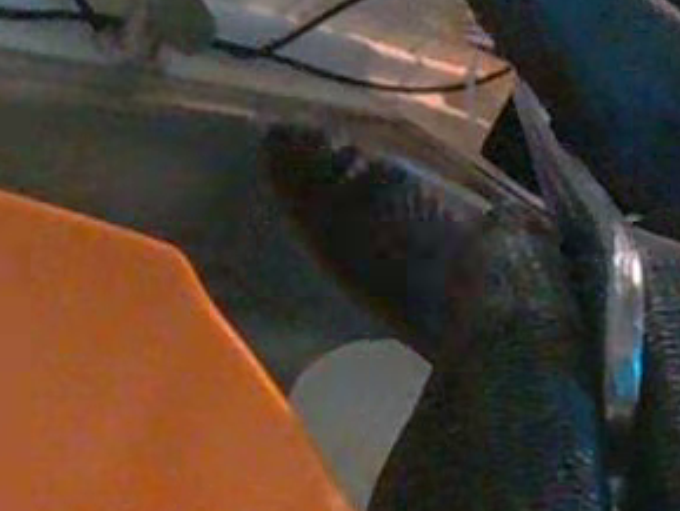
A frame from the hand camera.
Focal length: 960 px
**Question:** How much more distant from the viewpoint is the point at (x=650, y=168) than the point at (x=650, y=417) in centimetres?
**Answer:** about 6.3 centimetres

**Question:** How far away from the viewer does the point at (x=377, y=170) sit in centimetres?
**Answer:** about 13.1 centimetres

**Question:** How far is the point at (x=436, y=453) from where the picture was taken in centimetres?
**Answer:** about 6.3 centimetres

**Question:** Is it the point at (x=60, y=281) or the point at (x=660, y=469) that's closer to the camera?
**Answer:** the point at (x=660, y=469)

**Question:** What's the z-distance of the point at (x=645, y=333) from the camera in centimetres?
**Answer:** about 6.7 centimetres

